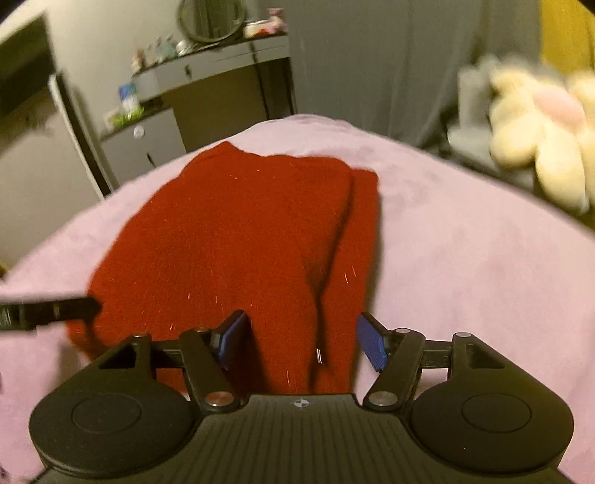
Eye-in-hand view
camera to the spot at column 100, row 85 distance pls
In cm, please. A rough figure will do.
106 centimeters
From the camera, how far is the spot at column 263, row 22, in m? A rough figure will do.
1.31 meters
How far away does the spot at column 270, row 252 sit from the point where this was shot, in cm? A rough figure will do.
17 centimeters
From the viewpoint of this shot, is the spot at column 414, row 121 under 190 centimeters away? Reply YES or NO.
YES
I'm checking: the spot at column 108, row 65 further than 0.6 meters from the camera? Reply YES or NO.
YES
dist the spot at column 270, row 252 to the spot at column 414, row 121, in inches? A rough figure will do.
44 inches
